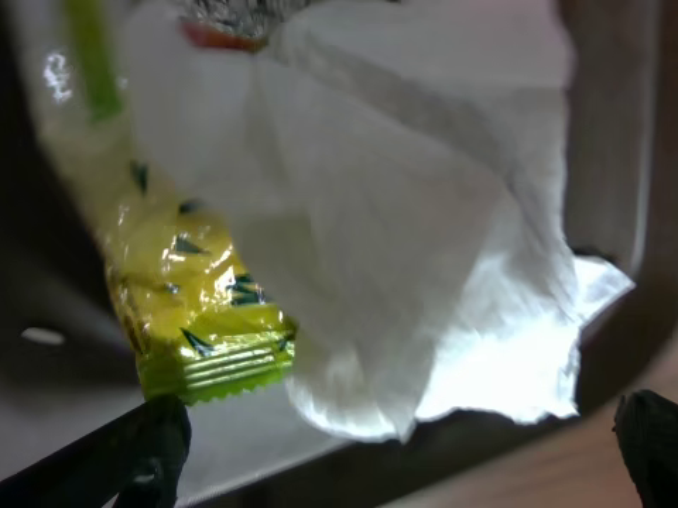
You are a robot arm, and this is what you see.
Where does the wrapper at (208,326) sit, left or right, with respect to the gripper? left
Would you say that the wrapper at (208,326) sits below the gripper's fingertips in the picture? no
